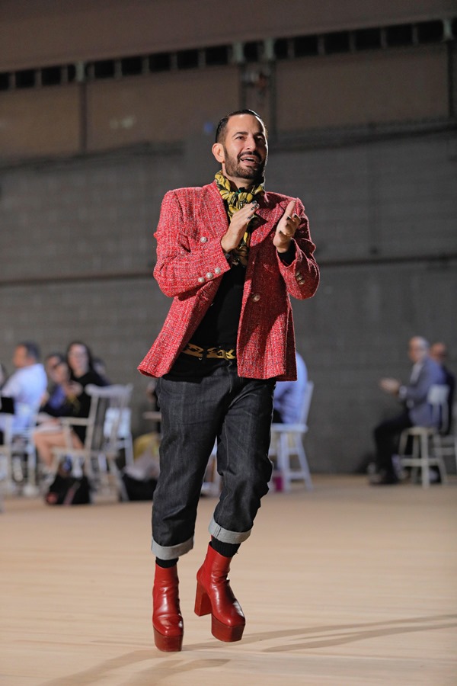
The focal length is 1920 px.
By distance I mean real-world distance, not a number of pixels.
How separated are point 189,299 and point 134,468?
941 cm

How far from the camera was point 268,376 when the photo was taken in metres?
3.99

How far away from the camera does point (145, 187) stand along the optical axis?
783 inches

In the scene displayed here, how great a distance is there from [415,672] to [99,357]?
16.6 m

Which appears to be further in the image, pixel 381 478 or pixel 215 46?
pixel 215 46

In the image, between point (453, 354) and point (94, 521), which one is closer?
point (94, 521)

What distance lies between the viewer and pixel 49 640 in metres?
4.14

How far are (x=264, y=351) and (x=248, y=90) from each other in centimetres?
1540

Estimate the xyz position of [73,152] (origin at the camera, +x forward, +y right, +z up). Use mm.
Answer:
(20391, -1642, 2021)

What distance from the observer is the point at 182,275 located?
3920 millimetres

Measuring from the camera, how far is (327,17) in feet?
61.3

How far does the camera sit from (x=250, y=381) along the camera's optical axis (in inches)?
158

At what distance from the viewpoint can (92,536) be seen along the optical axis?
874cm

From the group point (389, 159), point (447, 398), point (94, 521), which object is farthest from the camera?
point (389, 159)

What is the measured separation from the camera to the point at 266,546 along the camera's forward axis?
25.7ft

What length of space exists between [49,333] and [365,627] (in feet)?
53.3

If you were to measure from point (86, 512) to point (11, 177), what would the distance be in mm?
9747

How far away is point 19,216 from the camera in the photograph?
2073 cm

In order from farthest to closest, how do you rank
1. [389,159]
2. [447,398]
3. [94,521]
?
[389,159] → [447,398] → [94,521]

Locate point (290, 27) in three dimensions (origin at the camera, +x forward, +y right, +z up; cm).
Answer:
(1884, 61, 308)

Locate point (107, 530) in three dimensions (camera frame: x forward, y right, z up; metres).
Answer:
(9.25, -0.58, -0.90)

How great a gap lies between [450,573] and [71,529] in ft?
11.7

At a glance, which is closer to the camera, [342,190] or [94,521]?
[94,521]
